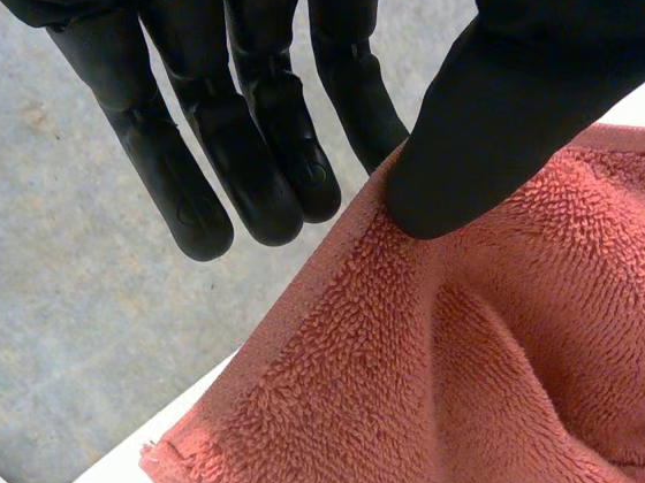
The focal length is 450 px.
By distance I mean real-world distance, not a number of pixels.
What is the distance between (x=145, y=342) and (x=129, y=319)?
4.0cm

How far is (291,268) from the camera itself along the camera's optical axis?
0.70 m

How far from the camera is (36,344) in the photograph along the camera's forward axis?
58.3cm

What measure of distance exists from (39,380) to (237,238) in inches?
12.60

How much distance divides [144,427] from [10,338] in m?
0.21

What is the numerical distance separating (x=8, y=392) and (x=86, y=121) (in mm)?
366

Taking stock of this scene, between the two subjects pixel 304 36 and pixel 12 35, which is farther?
pixel 304 36

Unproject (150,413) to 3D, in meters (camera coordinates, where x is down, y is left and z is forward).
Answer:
(0.247, 0.247, 0.641)

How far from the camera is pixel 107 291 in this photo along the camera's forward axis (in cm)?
60.7

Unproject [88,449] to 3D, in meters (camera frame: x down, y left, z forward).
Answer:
(0.288, 0.324, 0.616)

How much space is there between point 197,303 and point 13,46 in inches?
15.40

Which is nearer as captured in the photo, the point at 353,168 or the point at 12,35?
the point at 12,35

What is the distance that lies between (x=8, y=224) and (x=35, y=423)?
26.5 cm

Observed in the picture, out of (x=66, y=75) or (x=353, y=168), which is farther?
(x=353, y=168)

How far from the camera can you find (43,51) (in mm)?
555

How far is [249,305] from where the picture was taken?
0.68 meters

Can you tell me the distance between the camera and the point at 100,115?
585 millimetres

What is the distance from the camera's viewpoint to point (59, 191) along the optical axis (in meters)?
0.57

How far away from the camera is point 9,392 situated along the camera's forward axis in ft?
1.89

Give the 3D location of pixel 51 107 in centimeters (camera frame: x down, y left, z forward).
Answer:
(-16.8, 33.8, 56.4)

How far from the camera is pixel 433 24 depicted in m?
0.74
